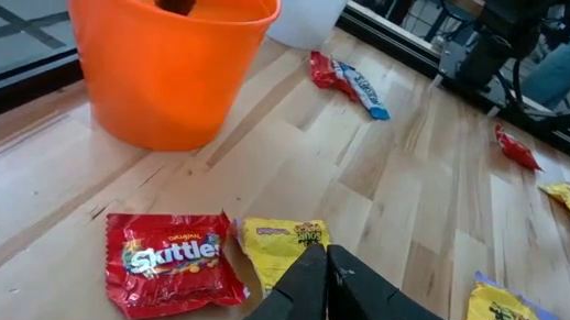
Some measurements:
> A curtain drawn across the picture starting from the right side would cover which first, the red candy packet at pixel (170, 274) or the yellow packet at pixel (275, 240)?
the yellow packet
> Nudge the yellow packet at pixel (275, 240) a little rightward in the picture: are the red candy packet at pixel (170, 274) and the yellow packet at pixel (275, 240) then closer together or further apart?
further apart
